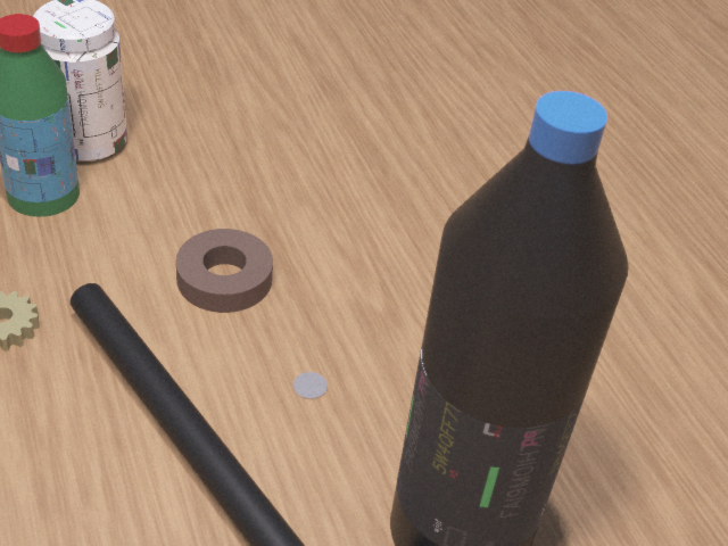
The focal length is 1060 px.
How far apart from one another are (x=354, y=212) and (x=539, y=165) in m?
0.426

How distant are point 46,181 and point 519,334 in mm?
467

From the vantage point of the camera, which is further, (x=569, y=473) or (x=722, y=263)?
(x=722, y=263)

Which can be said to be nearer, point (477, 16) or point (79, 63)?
point (79, 63)

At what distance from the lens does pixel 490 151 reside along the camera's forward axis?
94.3cm

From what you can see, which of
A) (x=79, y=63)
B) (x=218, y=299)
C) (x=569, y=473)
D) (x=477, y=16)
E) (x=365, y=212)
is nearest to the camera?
(x=569, y=473)

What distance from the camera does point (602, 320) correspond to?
0.482m

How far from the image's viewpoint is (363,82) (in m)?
1.006

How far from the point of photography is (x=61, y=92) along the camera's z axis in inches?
30.49

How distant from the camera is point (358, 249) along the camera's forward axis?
83.4 cm

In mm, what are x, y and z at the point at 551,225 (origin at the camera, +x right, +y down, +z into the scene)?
(80, -20, 454)

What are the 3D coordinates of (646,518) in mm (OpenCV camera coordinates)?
(179, 156, 673)

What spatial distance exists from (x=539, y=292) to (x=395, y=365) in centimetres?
29.7

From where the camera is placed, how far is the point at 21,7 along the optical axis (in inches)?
41.33

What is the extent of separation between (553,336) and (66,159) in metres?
0.473

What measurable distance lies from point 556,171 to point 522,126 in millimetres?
541

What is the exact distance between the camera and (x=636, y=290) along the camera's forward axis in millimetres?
827

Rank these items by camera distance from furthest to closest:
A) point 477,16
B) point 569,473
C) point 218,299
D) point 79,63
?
1. point 477,16
2. point 79,63
3. point 218,299
4. point 569,473

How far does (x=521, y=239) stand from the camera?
458 mm

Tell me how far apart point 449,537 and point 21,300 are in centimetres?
35.3

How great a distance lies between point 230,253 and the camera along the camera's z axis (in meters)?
0.800

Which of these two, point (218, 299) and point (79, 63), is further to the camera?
point (79, 63)

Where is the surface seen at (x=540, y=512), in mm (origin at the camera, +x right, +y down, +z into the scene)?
(99, 135, 596)
